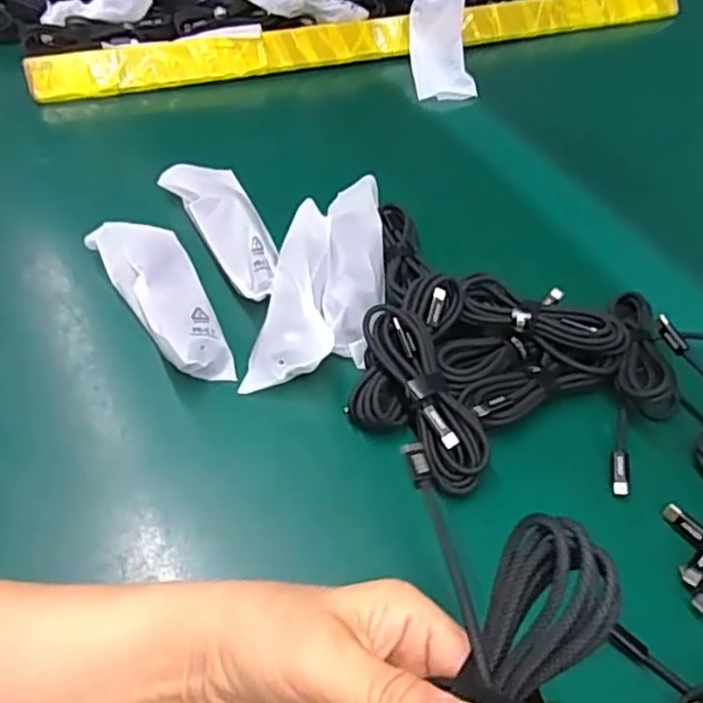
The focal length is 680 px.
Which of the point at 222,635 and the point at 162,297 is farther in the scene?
the point at 162,297

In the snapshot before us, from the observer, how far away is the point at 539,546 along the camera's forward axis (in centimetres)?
21.7

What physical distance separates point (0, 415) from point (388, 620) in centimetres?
28.8

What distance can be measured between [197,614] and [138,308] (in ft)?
0.78

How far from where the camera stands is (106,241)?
482 millimetres

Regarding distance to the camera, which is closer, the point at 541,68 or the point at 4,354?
the point at 4,354

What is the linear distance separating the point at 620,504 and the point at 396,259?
220 millimetres

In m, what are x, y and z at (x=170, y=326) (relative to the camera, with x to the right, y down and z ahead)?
(-0.108, -0.016, 0.416)

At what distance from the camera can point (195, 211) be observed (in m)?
0.51

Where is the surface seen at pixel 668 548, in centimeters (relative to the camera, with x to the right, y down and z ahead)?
(17.2, 10.6, 36.2)

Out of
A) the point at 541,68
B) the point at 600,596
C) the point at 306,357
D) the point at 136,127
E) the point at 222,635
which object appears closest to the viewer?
the point at 600,596

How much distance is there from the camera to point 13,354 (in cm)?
44.9

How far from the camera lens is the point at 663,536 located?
0.37 metres

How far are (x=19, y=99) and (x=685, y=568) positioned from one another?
0.65 m

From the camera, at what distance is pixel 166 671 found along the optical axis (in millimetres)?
260

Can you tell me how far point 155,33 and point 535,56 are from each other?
16.76 inches

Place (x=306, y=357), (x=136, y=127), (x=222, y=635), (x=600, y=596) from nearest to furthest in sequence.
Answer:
(x=600, y=596), (x=222, y=635), (x=306, y=357), (x=136, y=127)

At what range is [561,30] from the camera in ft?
2.57

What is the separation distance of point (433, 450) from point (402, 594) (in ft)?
0.44

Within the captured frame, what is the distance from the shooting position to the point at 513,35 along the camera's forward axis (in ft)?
2.51

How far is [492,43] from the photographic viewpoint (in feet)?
2.50

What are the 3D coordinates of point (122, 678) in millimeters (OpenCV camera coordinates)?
(-84, 121, 261)
